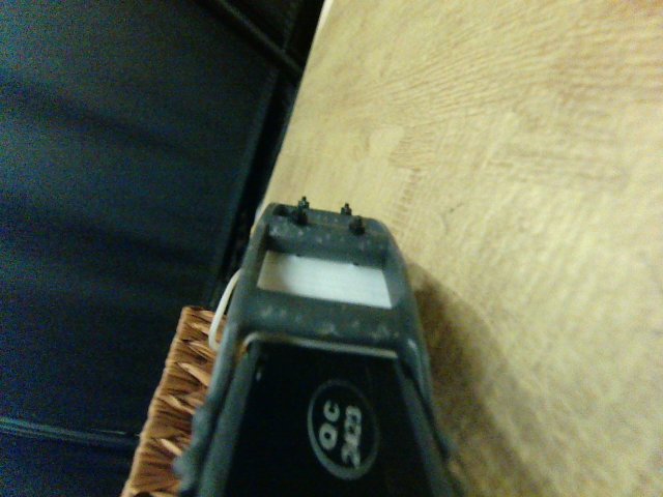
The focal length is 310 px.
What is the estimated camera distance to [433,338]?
0.311 ft

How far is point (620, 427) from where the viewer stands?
1.90 inches

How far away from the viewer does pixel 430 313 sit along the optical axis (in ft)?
0.33
